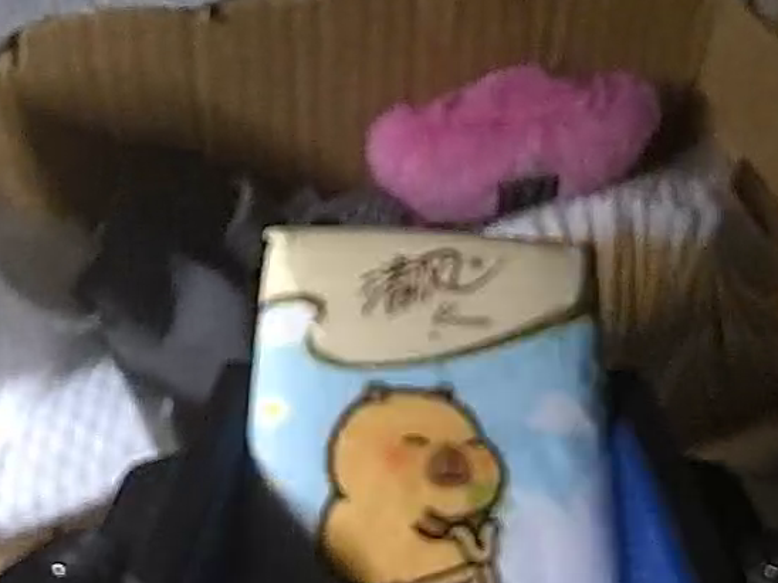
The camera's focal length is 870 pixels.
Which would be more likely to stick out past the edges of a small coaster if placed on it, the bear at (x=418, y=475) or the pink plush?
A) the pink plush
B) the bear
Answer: A
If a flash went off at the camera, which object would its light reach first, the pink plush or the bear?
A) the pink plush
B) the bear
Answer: B
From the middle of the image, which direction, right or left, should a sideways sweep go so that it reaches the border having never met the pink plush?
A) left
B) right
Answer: A
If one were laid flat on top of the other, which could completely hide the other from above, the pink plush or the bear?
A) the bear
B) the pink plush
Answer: B
